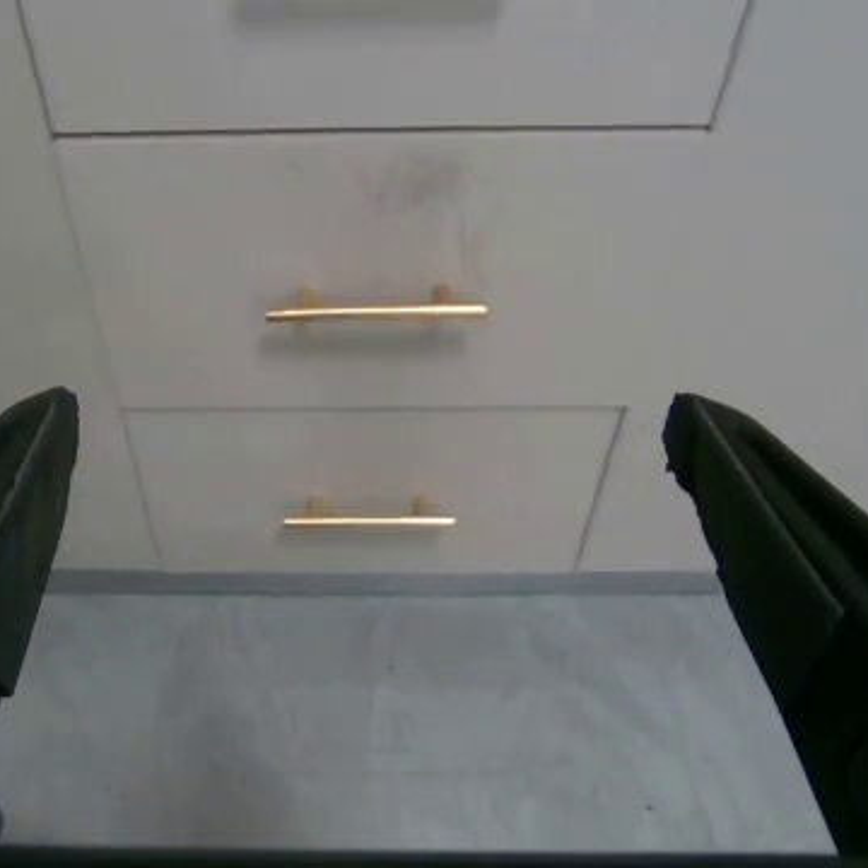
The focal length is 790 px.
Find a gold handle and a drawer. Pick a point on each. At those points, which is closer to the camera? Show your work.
Gold handle: at (444, 309), depth ≈ 56.4 cm
Drawer: at (502, 468), depth ≈ 70.0 cm
Depths: 56.4 < 70.0
Closer: gold handle
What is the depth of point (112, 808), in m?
0.69
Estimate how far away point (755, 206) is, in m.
0.52
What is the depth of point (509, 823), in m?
0.66
